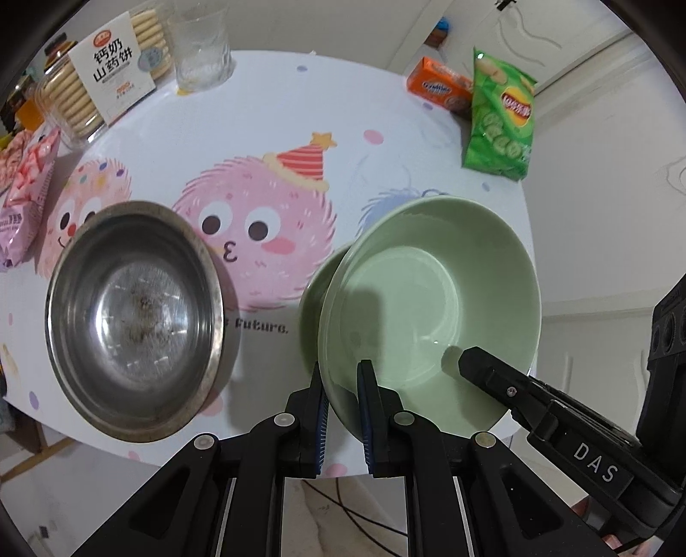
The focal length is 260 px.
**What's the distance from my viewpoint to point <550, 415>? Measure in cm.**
Point <550, 415> sits about 6.6 cm away.

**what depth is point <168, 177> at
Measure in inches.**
It's 7.9 in away.

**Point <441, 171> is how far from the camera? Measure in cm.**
About 28.6 cm.

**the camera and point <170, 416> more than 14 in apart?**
No

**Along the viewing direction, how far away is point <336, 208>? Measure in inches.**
About 9.6 in from the camera.

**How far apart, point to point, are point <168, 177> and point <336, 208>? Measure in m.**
~0.179 m

